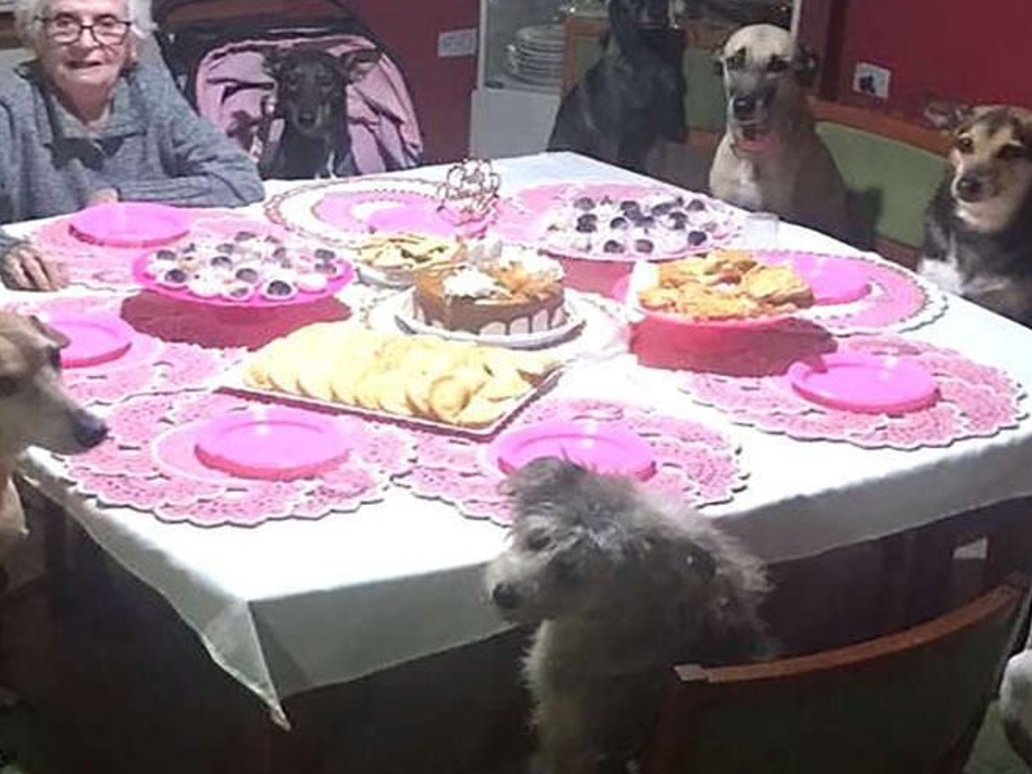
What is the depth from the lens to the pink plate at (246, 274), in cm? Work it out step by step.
Opposite edges: (135, 268), (349, 283)
Real size across the line of sight ≈ 25.8 cm
Apparent size = sqrt((349 - 135)^2 + (283 - 268)^2) = 215 px
Focal length ≈ 1650 px
Depth = focal length * real size / apparent size = 1650 * 25.8 / 215 = 198.0 cm
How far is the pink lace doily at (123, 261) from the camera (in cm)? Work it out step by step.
Opposite edges: (43, 251), (289, 234)
Real size across the line of sight ≈ 33.1 cm
Apparent size = sqrt((289 - 43)^2 + (251 - 234)^2) = 247 px
Depth = focal length * real size / apparent size = 1650 * 33.1 / 247 = 221.1 cm
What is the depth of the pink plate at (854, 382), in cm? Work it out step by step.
Opposite edges: (787, 373), (939, 394)
Real size across the line of sight ≈ 16.8 cm
Apparent size = sqrt((939 - 787)^2 + (394 - 373)^2) = 153 px
Depth = focal length * real size / apparent size = 1650 * 16.8 / 153 = 181.2 cm
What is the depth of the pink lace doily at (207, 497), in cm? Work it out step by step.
Opposite edges: (62, 461), (370, 504)
Real size across the line of sight ≈ 29.8 cm
Apparent size = sqrt((370 - 62)^2 + (504 - 461)^2) = 311 px
Depth = focal length * real size / apparent size = 1650 * 29.8 / 311 = 158.1 cm
